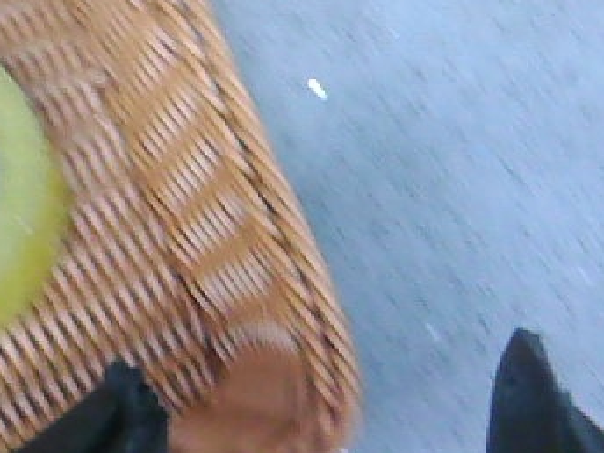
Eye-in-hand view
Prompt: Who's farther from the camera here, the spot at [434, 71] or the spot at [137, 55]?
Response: The spot at [434, 71]

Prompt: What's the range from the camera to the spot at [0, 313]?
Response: 29.2 cm

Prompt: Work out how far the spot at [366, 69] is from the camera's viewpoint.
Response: 35.8 cm

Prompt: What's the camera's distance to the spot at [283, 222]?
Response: 26.9 cm

